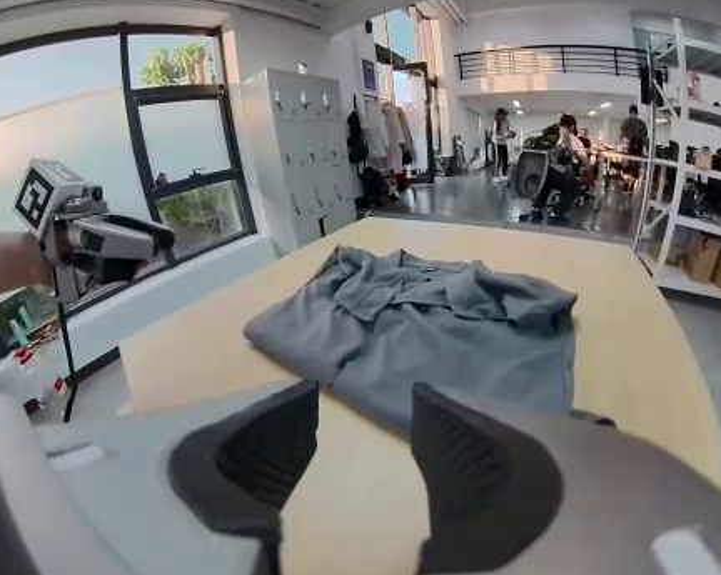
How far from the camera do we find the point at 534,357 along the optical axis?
29.7 cm

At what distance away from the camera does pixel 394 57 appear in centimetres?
372.2

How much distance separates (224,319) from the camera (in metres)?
0.504

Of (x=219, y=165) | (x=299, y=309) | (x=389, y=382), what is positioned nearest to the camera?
(x=389, y=382)

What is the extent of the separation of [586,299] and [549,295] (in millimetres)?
168

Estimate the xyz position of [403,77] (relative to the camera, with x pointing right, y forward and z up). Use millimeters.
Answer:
(880, 4097, 4295)

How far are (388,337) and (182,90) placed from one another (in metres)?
2.661

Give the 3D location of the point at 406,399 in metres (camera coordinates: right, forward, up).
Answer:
(0.053, 0.283, -0.131)

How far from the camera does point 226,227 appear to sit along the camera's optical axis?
2387 millimetres

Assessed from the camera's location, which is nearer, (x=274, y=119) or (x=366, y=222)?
(x=366, y=222)

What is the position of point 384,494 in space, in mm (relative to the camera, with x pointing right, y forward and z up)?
(22, 204, -196)

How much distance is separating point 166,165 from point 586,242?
2783 mm

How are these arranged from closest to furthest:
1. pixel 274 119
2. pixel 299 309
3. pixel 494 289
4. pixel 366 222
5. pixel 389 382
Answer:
pixel 389 382, pixel 494 289, pixel 299 309, pixel 366 222, pixel 274 119

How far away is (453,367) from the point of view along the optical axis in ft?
1.032

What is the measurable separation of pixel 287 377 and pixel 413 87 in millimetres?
5966

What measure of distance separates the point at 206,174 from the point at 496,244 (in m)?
2.468

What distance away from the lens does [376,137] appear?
2.866 m

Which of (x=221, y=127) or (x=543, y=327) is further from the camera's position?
(x=221, y=127)

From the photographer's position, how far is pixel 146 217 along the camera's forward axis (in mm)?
1683

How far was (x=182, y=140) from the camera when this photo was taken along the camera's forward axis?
5.719 ft

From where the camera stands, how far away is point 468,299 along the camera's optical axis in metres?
0.375

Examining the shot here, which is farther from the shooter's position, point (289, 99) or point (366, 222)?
point (289, 99)

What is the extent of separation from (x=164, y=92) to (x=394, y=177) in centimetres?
297.9
